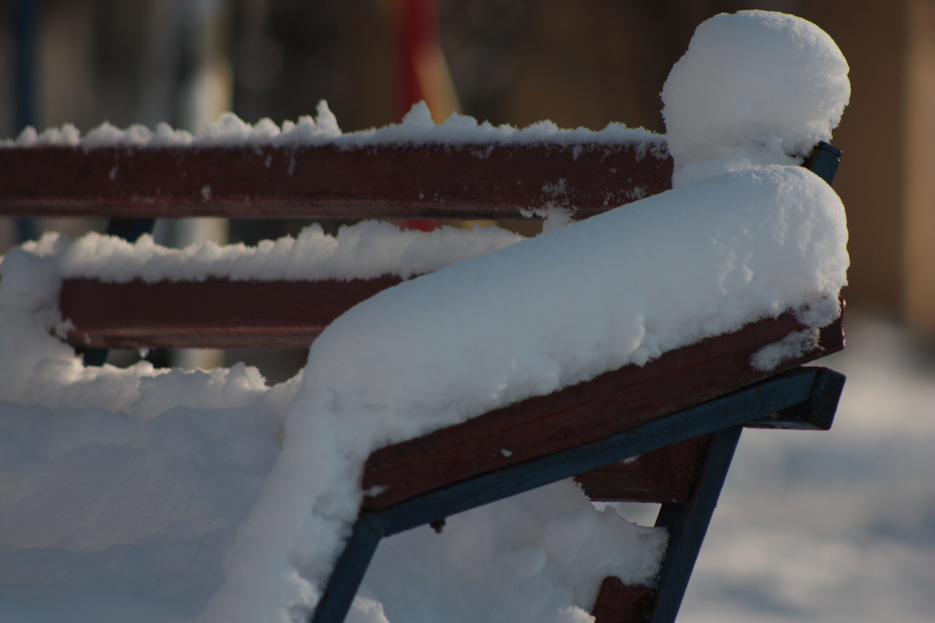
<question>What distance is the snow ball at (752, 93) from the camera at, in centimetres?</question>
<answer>111.0 centimetres</answer>
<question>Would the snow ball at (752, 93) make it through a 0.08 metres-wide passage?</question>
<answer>No</answer>
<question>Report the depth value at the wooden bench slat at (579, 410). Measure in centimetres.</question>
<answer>102.9 centimetres</answer>
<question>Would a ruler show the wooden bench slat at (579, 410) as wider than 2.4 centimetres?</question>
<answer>Yes</answer>
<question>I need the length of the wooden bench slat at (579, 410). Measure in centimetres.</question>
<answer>44.2 centimetres</answer>
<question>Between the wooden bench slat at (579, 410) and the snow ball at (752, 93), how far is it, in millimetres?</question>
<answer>350 millimetres</answer>
